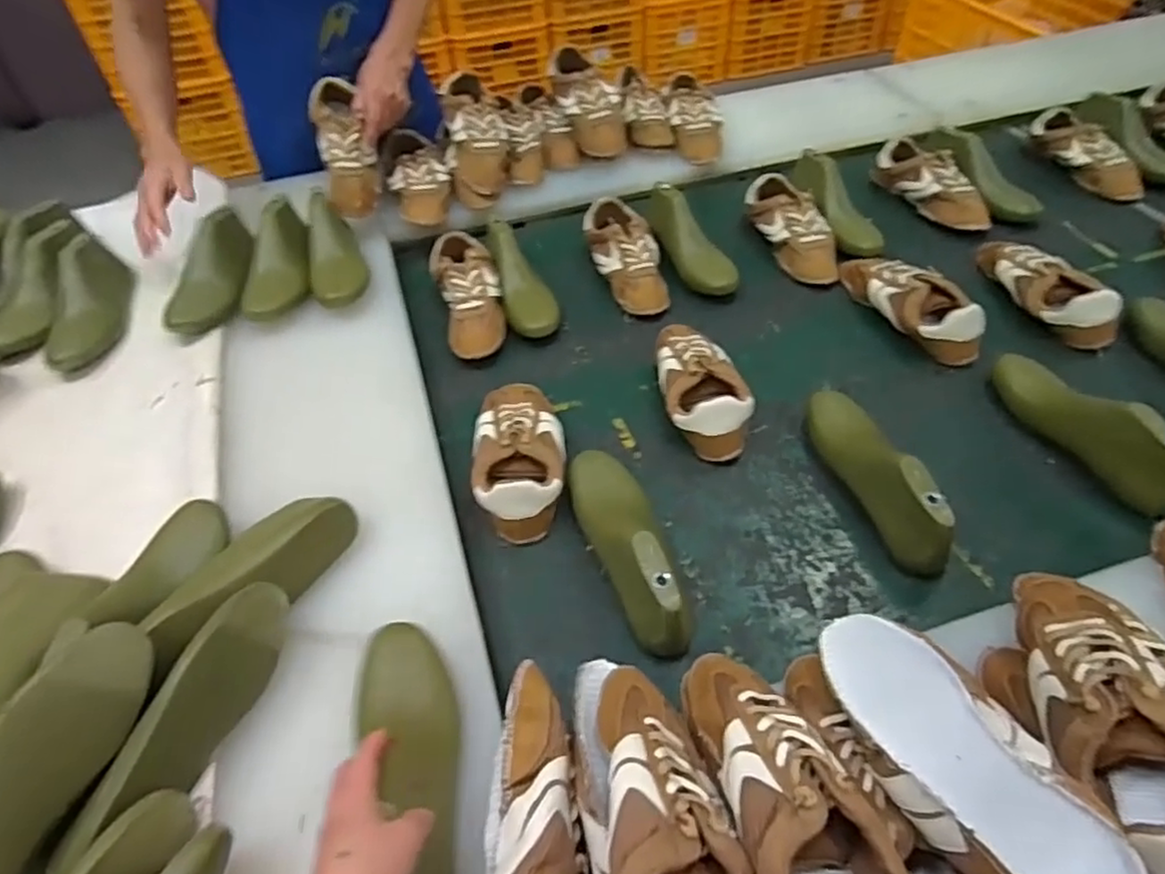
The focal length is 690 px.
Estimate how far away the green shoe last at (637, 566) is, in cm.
68.0
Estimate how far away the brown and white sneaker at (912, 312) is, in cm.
92.8
